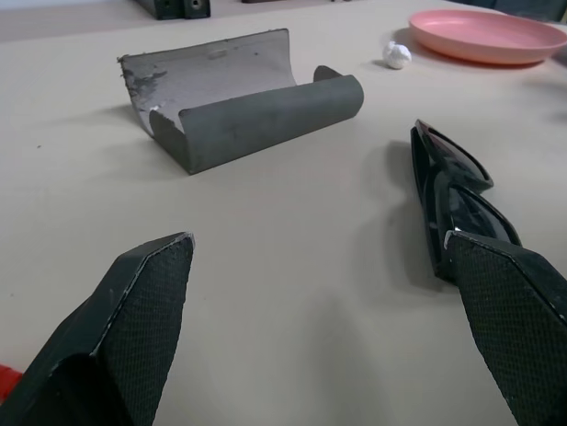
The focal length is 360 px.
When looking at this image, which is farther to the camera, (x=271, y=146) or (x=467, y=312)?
(x=271, y=146)

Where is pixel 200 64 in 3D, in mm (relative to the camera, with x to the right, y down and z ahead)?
(-66, -119, 290)

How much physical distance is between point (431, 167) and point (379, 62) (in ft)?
0.750

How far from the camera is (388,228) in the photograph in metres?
0.183

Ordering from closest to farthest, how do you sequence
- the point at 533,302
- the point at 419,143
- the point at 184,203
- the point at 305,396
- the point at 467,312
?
the point at 533,302 < the point at 467,312 < the point at 305,396 < the point at 184,203 < the point at 419,143

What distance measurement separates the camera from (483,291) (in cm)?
8.3

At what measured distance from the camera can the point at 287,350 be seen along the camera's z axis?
130mm

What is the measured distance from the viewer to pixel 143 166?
0.223 metres

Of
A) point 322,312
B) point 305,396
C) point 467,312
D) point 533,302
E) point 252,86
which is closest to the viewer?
point 533,302

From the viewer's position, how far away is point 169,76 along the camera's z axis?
278 millimetres

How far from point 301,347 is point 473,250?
0.234 feet

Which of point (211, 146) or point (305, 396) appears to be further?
point (211, 146)

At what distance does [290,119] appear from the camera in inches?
9.85

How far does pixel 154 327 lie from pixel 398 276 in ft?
0.375

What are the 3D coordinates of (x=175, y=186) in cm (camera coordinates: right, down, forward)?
(-6.2, -1.5, 20.9)

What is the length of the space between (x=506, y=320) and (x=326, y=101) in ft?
0.729

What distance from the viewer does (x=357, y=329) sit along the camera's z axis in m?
0.138

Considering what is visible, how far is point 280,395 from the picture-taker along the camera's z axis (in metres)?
0.117

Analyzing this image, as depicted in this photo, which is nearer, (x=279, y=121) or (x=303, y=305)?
(x=303, y=305)

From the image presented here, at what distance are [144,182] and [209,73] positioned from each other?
5.20 inches

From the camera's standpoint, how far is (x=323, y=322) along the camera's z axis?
140 mm

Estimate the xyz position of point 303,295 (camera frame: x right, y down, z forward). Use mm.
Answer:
(8, 34, 150)
